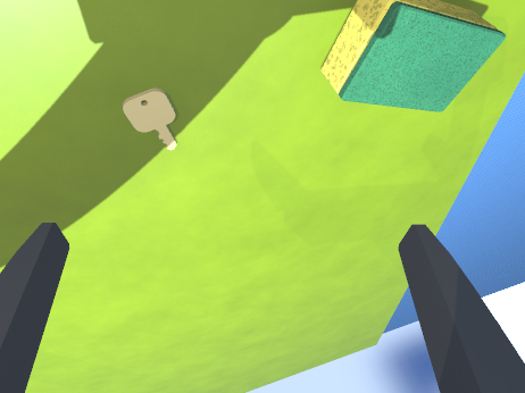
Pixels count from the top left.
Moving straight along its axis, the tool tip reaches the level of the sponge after one hundred twenty-seven millimetres.
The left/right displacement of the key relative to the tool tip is fifty-one millimetres left.
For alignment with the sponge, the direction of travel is right.
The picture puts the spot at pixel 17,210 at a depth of two hundred fifty-four millimetres.
